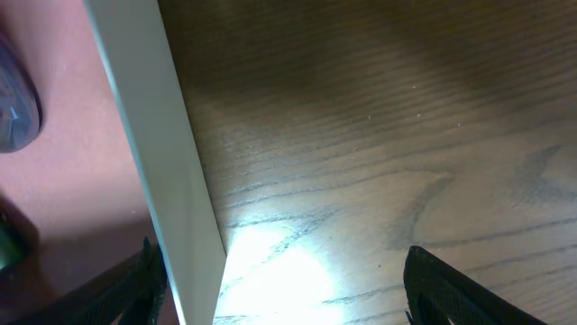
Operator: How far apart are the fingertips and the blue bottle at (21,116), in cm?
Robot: 16.6 cm
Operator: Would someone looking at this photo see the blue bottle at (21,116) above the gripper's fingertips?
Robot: yes
